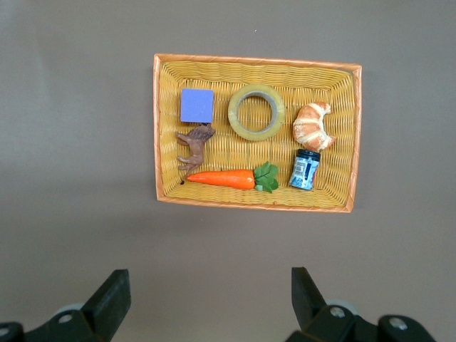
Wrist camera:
Question: Based on the image, should the gripper go left or right to retreat from the croissant at <309, 133>?
Answer: Left

Question: Moving left or right — which one takes the gripper away from the tape at <261, 90>?
Answer: Left

Question: Would going 16 centimetres forward take the gripper's fingertips beyond the croissant at <309, 133>?
Answer: Nope

